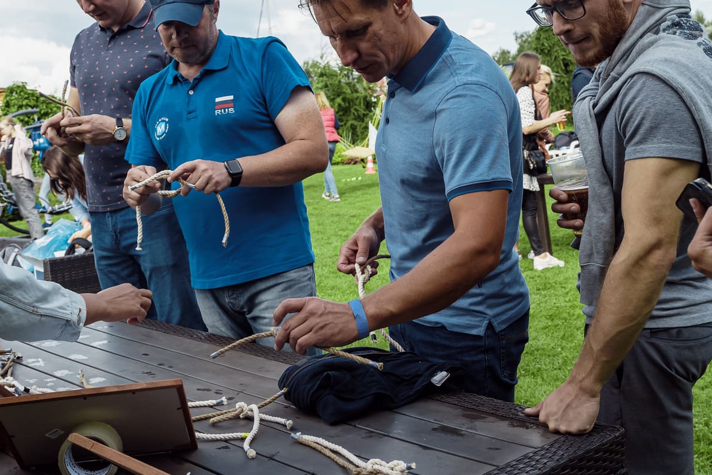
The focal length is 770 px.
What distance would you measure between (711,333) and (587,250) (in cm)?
34

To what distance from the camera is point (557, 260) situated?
7404 mm

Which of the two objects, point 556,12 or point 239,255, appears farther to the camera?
point 239,255

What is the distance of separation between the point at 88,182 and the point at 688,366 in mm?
2779

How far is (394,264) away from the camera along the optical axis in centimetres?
223

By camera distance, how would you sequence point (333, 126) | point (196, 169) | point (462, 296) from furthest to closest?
1. point (333, 126)
2. point (196, 169)
3. point (462, 296)

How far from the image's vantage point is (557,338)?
5.44 m

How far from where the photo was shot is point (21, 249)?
6.87 m

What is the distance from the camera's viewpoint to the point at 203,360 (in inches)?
97.2

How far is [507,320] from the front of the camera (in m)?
2.15

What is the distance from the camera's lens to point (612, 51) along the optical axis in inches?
78.8

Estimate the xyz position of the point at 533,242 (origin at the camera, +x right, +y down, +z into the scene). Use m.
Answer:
(1.67, 0.04, 7.40)

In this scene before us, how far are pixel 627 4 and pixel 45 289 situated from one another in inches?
60.7

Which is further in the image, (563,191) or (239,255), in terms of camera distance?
(239,255)

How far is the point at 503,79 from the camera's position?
2090 millimetres

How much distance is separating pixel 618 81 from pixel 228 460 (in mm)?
1238

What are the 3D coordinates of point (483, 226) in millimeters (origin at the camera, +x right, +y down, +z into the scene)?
(304, -29, 1869)

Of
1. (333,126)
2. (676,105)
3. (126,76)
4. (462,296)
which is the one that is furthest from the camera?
(333,126)

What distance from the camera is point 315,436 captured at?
68.0 inches

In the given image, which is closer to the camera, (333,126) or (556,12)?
(556,12)

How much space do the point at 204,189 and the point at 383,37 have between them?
0.77 metres

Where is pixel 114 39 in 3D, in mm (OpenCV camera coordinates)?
(-1152, -944, 3607)

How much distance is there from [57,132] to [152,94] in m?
0.59
